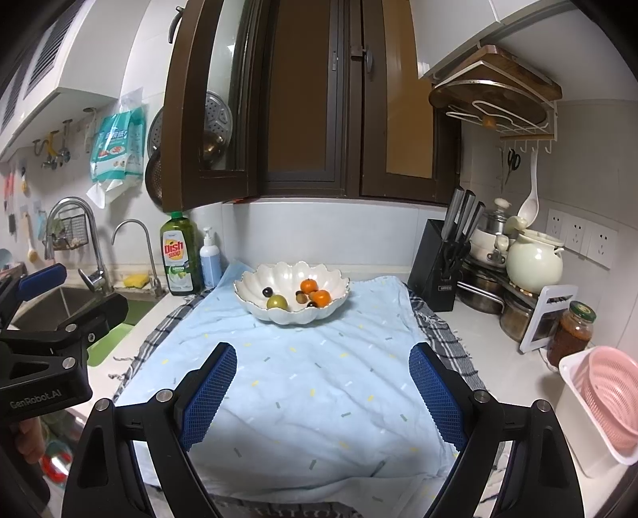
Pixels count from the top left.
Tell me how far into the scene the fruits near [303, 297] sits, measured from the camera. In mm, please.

609 millimetres.

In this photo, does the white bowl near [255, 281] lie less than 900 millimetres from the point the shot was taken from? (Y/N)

Y.

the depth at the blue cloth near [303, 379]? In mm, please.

373 millimetres.

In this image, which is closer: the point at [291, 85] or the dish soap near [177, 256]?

The dish soap near [177, 256].

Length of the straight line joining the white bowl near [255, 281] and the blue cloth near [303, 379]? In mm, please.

346 millimetres.

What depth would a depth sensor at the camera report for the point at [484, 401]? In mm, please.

62 millimetres.

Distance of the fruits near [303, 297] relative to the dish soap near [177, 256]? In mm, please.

367 millimetres.

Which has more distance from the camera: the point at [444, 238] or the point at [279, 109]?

The point at [279, 109].

